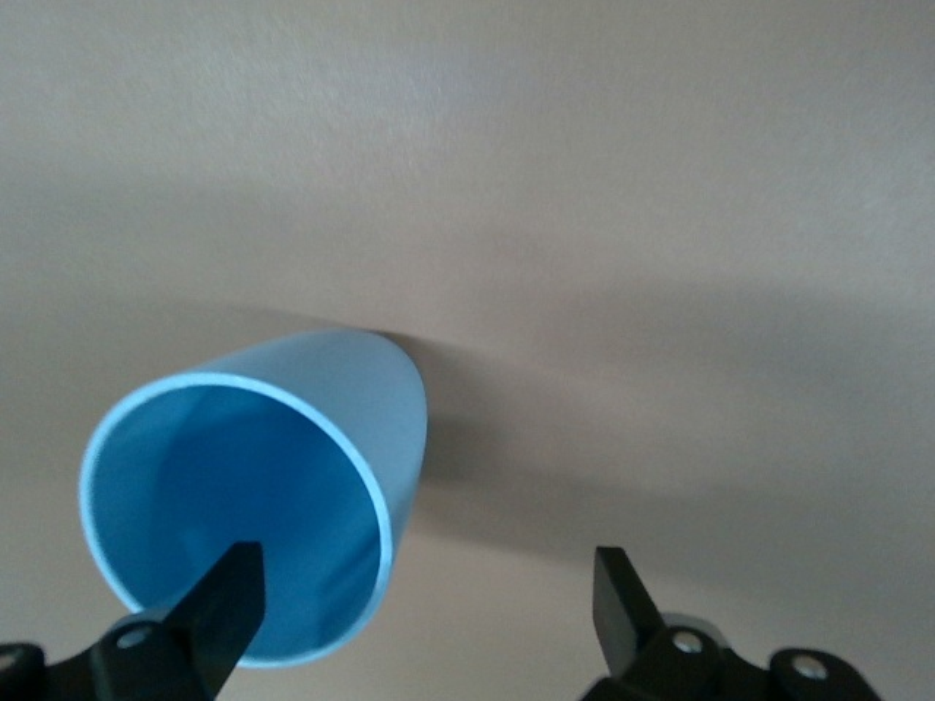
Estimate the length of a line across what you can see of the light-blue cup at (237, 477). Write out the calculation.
True size ≈ 7.6 cm
Endpoints: (94, 433), (403, 528)
Apparent size = √((403 - 94)² + (528 - 433)²) = 323 px
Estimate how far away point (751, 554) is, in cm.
23.1
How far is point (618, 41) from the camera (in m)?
0.190
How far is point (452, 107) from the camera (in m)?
0.201
